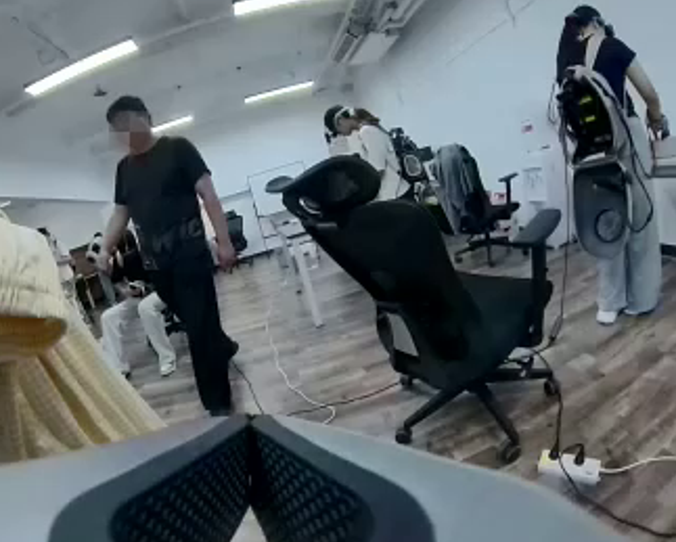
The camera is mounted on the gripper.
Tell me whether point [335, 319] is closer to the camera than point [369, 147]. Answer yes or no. no
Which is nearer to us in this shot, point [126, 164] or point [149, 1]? That would be point [126, 164].
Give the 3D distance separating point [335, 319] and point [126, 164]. Approximately 186 cm.
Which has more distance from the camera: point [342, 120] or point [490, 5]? Point [490, 5] sits farther back.
